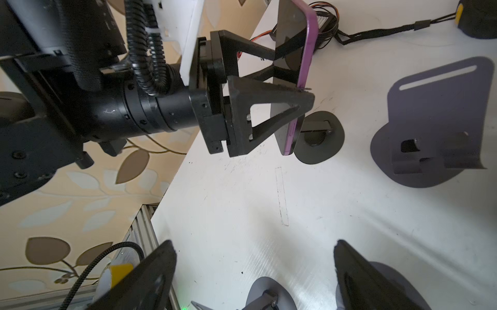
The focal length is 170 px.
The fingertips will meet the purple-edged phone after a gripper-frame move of 3.4cm right, 11.2cm up and 9.7cm forward.
